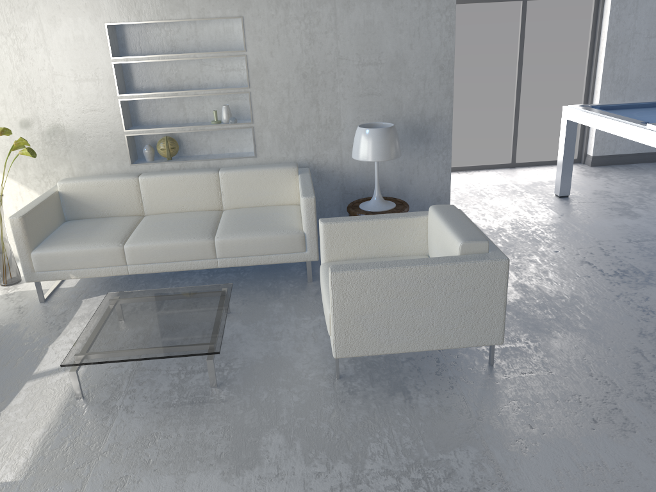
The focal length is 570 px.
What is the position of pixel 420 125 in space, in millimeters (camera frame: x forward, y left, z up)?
(4283, -698, 910)

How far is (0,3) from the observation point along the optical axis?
3.78m

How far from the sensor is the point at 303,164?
14.2 feet

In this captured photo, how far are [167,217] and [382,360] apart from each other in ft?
6.47

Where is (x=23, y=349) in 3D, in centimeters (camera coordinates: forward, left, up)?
(314, 168, -57)

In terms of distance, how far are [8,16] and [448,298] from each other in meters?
3.46

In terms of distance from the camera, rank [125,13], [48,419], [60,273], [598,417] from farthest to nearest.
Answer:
[125,13]
[60,273]
[48,419]
[598,417]

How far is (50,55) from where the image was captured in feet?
12.8

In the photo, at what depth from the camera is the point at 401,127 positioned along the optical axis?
4.27 m

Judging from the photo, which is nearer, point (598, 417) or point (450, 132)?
point (598, 417)

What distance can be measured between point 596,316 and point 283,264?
205 centimetres

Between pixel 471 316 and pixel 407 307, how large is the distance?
0.99 ft

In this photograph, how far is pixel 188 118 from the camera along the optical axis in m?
4.34

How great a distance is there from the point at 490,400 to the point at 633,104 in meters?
3.62

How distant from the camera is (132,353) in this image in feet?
8.80

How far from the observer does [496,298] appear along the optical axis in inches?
101

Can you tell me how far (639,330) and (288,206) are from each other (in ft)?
7.71

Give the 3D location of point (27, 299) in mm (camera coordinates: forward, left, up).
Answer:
(3747, 1984, -353)

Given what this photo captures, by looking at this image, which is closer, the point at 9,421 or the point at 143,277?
the point at 9,421

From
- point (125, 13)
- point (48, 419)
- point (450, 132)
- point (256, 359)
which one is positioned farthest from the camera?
point (450, 132)

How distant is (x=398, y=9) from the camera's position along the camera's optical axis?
13.1 feet

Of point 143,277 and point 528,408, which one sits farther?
point 143,277

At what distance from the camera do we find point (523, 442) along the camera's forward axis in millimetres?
2265
